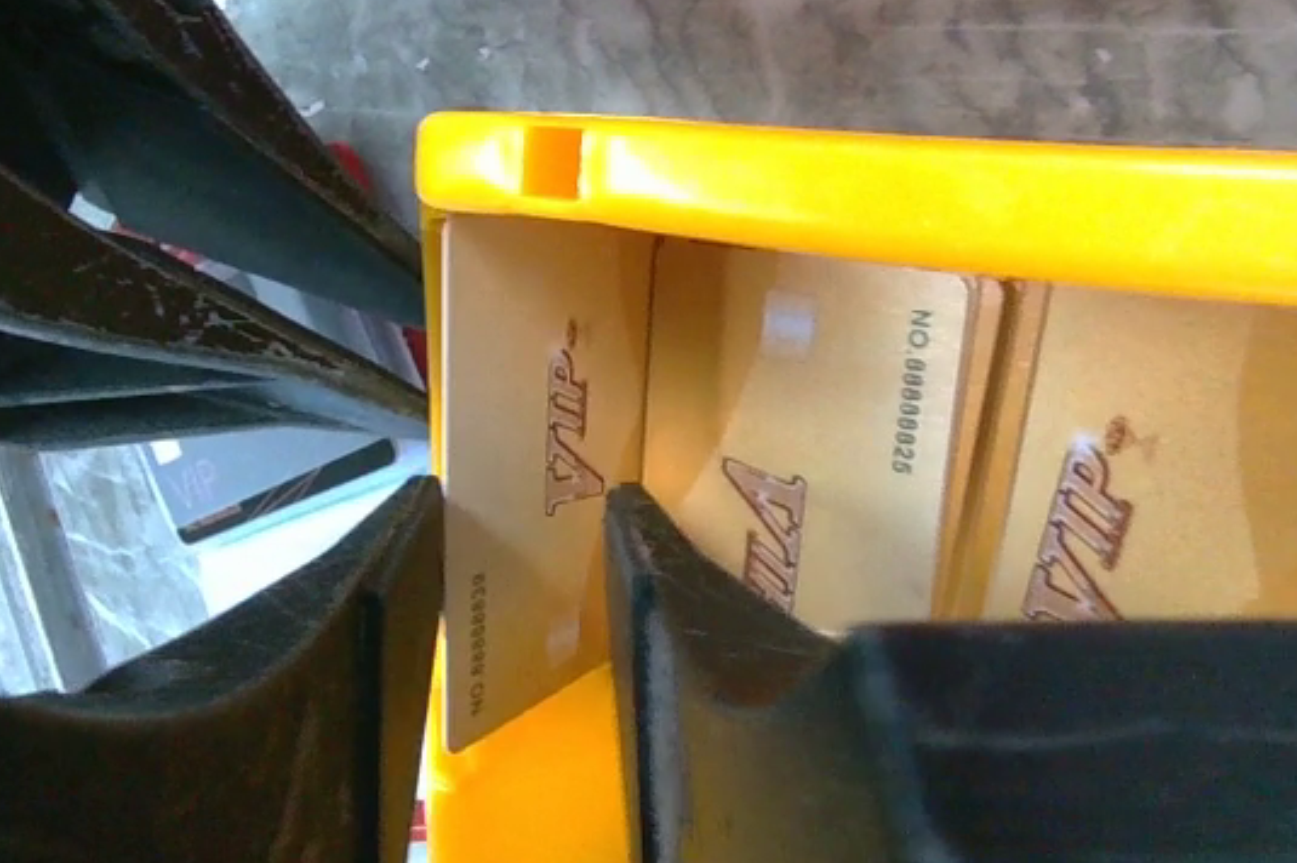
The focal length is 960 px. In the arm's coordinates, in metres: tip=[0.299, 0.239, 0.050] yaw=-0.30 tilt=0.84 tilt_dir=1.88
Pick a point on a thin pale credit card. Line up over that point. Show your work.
Thin pale credit card: pixel (1164, 490)
Spot straight below the gripper: (544, 487)
Error right in the image ≈ 0.083 m
Error up in the image ≈ 0.007 m
Image right, in the arm's axes = (cos(yaw), sin(yaw)) = (cos(-0.30), sin(-0.30)) = (0.955, -0.296)
Image up, in the arm's axes = (-sin(yaw), cos(yaw)) = (0.296, 0.955)
Move = error right * image right + error up * image up = 0.083 * (0.955, -0.296) + 0.007 * (0.296, 0.955) = (0.081, -0.018) m
New position = tip + move = (0.299, 0.239) + (0.081, -0.018) = (0.380, 0.221) m
Length of the move = sqrt(0.081^2 + (-0.018)^2) = 0.083 m
Already lined up (within 0.02 m)? 0.083 >= 0.02, so no
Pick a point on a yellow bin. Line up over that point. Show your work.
Yellow bin: pixel (1198, 224)
Spot straight below the gripper: (544, 487)
Error right in the image ≈ 0.080 m
Error up in the image ≈ 0.046 m
Image right, in the arm's axes = (cos(yaw), sin(yaw)) = (cos(-0.30), sin(-0.30)) = (0.955, -0.296)
Image up, in the arm's axes = (-sin(yaw), cos(yaw)) = (0.296, 0.955)
Move = error right * image right + error up * image up = 0.080 * (0.955, -0.296) + 0.046 * (0.296, 0.955) = (0.090, 0.020) m
New position = tip + move = (0.299, 0.239) + (0.090, 0.020) = (0.389, 0.259) m
Length of the move = sqrt(0.090^2 + 0.020^2) = 0.092 m
Already lined up (within 0.02 m)? 0.092 >= 0.02, so no
